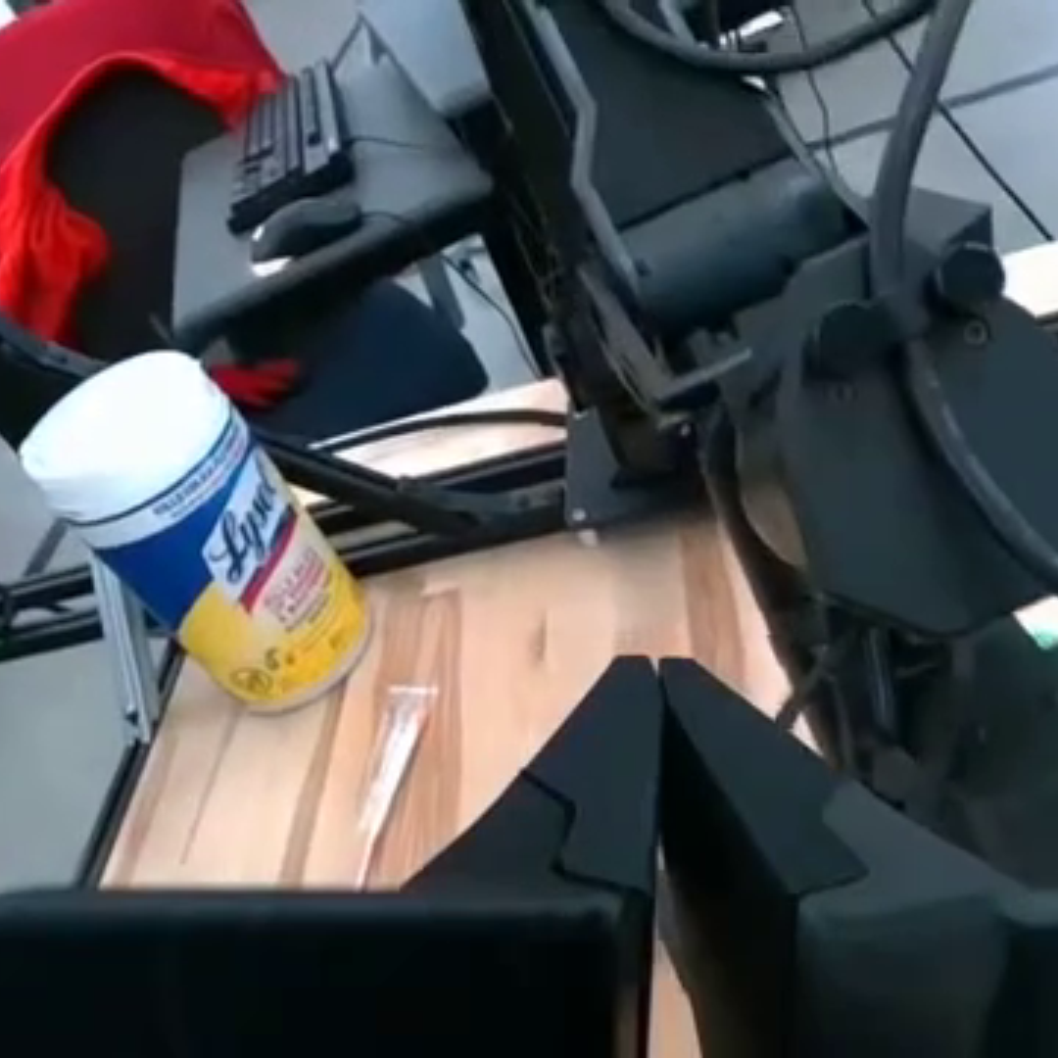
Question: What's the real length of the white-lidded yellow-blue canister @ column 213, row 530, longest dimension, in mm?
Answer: 227 millimeters

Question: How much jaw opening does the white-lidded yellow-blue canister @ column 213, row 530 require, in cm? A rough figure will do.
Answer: 10 centimeters

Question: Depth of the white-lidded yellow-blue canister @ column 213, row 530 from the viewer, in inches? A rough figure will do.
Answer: 20 inches

